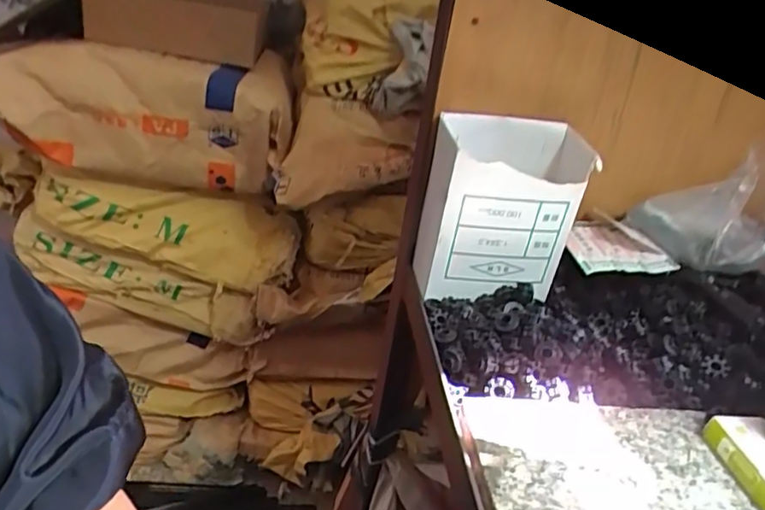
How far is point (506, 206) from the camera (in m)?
0.497
